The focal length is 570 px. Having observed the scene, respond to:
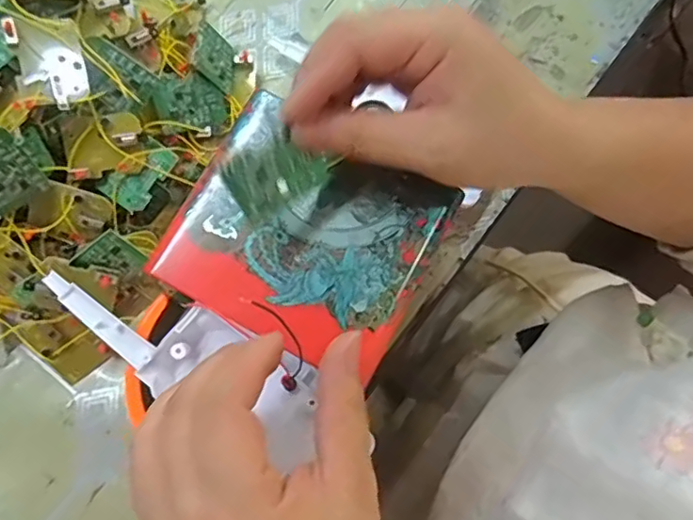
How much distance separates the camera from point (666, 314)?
1.201 ft

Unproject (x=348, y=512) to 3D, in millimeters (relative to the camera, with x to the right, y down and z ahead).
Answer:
(1, 85, 193)

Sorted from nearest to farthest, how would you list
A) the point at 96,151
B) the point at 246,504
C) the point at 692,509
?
the point at 246,504 < the point at 692,509 < the point at 96,151

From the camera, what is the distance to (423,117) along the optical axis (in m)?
0.224

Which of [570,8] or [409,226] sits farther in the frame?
[570,8]

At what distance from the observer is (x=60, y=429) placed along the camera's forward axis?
34.2cm

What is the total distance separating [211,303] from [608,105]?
20.8 cm

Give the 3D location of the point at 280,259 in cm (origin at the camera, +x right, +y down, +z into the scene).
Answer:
(-3.1, 0.0, 26.8)

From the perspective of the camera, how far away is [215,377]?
19.5 centimetres

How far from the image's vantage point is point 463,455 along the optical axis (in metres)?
0.340

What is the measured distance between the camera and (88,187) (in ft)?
1.081

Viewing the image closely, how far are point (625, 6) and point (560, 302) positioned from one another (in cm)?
21.8

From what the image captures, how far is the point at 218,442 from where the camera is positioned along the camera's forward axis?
18.4cm

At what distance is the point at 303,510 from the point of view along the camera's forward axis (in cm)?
18.4

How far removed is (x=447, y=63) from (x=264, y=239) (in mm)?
115

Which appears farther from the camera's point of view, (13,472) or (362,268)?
(13,472)

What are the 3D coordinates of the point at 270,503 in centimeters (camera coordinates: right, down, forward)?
(-2.4, 7.6, 18.0)

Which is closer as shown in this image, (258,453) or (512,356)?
(258,453)

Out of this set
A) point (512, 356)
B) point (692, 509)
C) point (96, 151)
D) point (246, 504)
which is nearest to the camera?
point (246, 504)

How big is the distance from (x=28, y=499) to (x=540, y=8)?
1.481 ft

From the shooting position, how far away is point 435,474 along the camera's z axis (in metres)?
0.387

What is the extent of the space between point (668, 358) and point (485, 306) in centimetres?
15.0

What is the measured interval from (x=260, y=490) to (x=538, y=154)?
170 mm
